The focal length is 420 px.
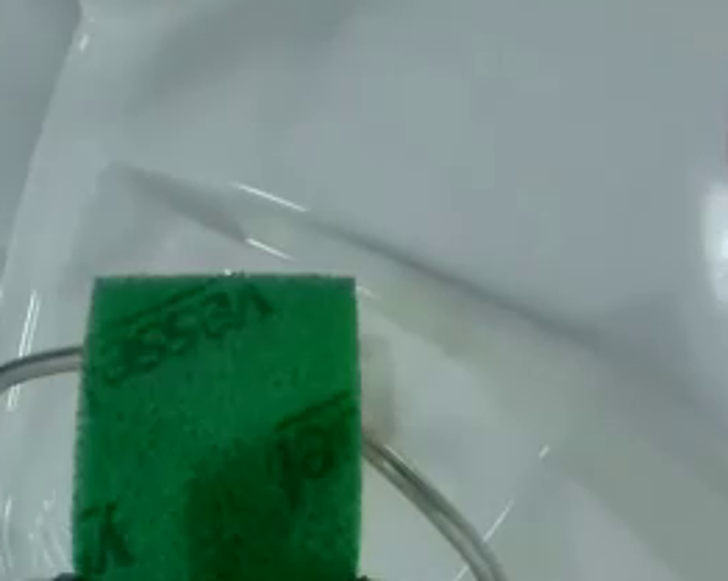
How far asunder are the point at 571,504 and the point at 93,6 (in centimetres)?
34.1

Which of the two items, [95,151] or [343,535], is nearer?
[343,535]

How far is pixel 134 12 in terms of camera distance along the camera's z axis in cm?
17.0

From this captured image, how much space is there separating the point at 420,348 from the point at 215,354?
0.320 feet

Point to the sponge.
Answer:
(218, 546)

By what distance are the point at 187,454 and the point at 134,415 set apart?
1.5cm

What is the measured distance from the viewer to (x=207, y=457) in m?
0.083

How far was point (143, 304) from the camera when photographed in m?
0.088

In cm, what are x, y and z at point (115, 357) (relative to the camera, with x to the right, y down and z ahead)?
(-5.5, 1.4, 8.2)

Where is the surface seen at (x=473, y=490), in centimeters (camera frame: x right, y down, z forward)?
(4.7, 7.6, 16.0)

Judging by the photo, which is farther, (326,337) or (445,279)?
(445,279)

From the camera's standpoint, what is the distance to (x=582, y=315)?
0.155 m

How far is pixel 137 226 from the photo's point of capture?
211mm

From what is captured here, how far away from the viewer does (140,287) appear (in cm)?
8.9

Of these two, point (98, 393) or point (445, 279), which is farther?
point (445, 279)

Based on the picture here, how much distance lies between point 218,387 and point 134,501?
0.033 metres

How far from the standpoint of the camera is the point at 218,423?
0.086m

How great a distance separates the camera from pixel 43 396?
0.199m
